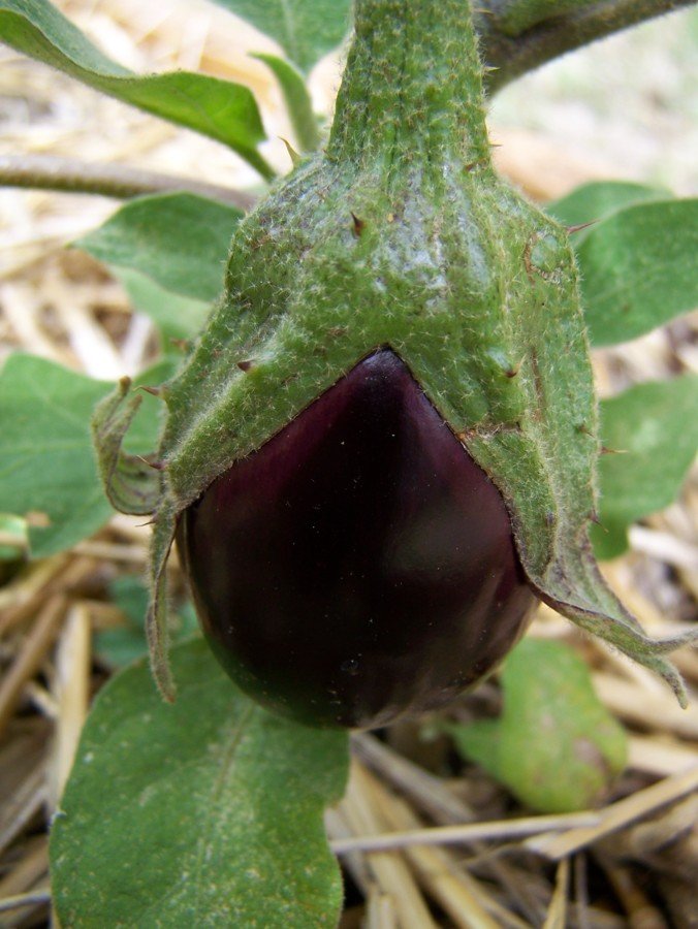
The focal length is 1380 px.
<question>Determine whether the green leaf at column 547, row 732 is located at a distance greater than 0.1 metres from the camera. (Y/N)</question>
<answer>Y</answer>
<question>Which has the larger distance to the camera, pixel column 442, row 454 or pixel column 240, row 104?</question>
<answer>Pixel column 240, row 104 lies farther out.</answer>
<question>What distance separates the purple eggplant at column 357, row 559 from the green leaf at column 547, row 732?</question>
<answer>Looks like 0.095 metres.</answer>
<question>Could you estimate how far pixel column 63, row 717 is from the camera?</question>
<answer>It's 0.281 metres away.</answer>
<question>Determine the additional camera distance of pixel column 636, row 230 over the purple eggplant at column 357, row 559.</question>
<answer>Pixel column 636, row 230 sits 0.060 metres further back.</answer>
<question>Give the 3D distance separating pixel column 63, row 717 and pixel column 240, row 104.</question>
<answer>Straight line: 0.128 metres.</answer>
